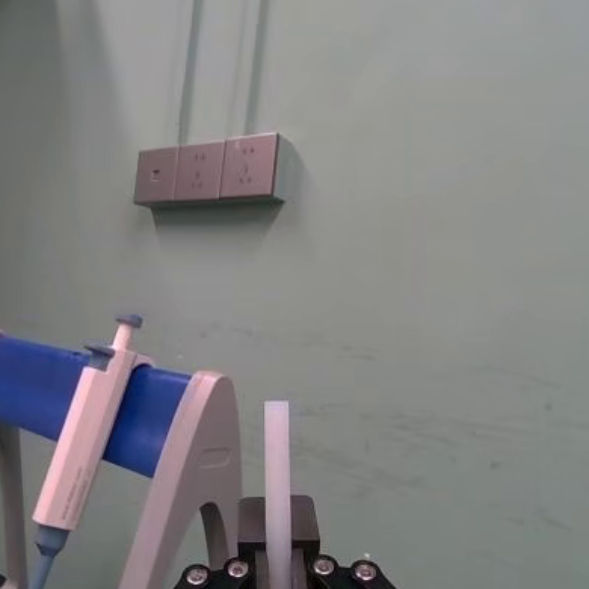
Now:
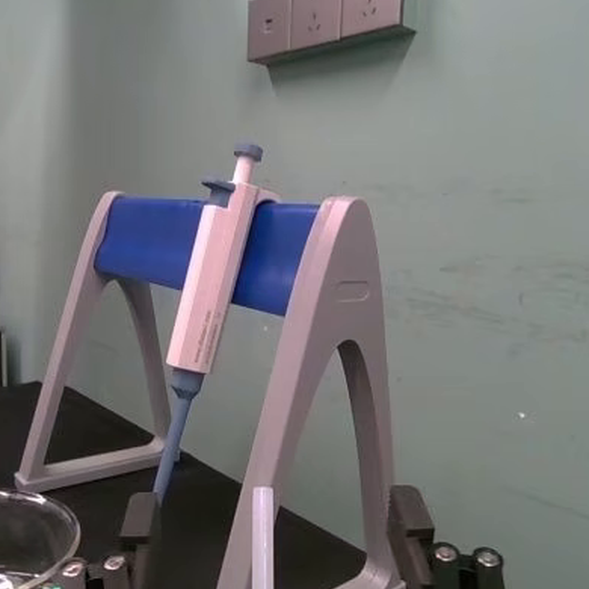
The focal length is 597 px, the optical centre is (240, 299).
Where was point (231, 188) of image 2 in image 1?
[111, 353]
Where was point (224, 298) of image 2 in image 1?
[95, 455]
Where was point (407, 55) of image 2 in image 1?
[276, 219]
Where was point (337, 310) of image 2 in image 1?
[200, 475]
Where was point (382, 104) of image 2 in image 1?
[253, 259]
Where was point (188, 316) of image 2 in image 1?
[59, 472]
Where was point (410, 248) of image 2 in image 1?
[272, 391]
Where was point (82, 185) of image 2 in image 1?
out of view
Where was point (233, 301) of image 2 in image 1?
[104, 457]
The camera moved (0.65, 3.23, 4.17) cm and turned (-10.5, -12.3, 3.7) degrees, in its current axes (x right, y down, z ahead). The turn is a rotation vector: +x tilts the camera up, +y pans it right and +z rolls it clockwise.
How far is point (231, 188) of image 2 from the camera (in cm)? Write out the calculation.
In image 1: (111, 353)
Lens distortion: small
Without the rotation = (111, 353) rotated by (10.5, 12.3, -3.7) degrees = (242, 247)
Shift in y = 247 - 188 = 59 px
Pixels from centre = 247 - 299 = -52 px
Depth = (focal length * move down - pixels from centre * move ahead) / shift = (597 * 3.23 - (-52) * 4.17) / 59 = (1928.31 - (-216.84)) / 59 = 2145.15 / 59 = 36.4 cm
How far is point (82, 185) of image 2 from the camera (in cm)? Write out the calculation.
In image 1: out of view, so can't triangulate
Depth by eye: about 132.5 cm
